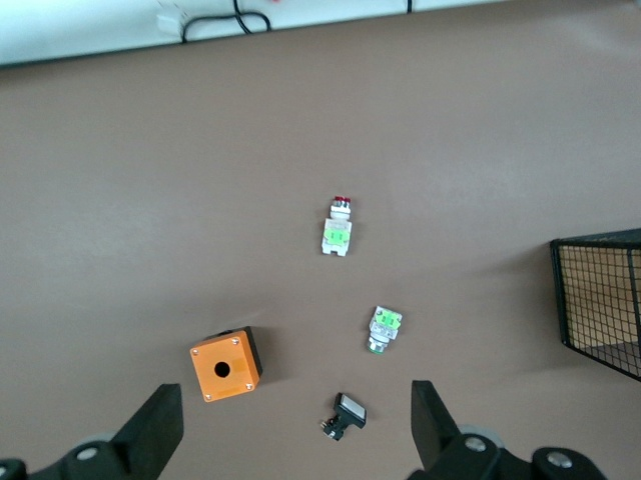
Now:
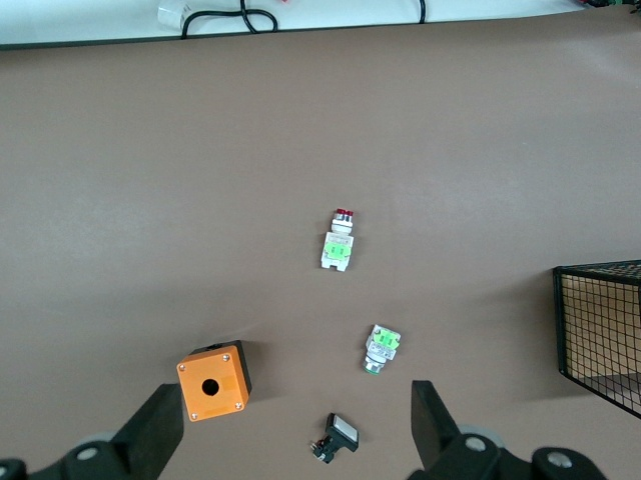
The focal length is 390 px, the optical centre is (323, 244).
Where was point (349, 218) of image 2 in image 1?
[346, 205]
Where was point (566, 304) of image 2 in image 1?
[565, 275]
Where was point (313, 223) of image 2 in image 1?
[313, 211]
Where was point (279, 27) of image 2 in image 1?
[272, 27]
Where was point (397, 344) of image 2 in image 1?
[398, 324]
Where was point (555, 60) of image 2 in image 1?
[543, 38]
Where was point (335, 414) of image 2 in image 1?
[342, 393]
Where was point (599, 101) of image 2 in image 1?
[589, 76]
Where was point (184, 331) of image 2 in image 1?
[197, 319]
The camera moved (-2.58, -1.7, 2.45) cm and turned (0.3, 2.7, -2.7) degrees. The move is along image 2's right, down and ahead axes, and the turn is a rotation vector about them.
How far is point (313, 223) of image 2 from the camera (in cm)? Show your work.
Match in image 1: (313, 211)
Lens distortion: small
Without the rotation = (313, 211) rotated by (-0.3, -2.7, 2.7) degrees = (296, 212)
Disparity in x = 296 - 313 = -17 px
Pixels from centre = 296 - 323 = -27 px
Depth = (focal length * move right - pixels from centre * move ahead) / disparity = (390 * (-2.58) - (-27) * 2.45) / (-17) = (-1006.2 - (-66.15)) / (-17) = -940.05 / (-17) = 55.3 cm
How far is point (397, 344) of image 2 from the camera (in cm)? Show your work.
Match in image 1: (398, 324)
Lens distortion: small
Without the rotation = (398, 324) rotated by (-0.3, -2.7, 2.7) degrees = (375, 329)
Disparity in x = 375 - 397 = -22 px
Pixels from centre = 375 - 323 = 52 px
Depth = (focal length * move right - pixels from centre * move ahead) / disparity = (390 * (-2.58) - 52 * 2.45) / (-22) = (-1006.2 - 127.4) / (-22) = -1133.6 / (-22) = 51.5 cm
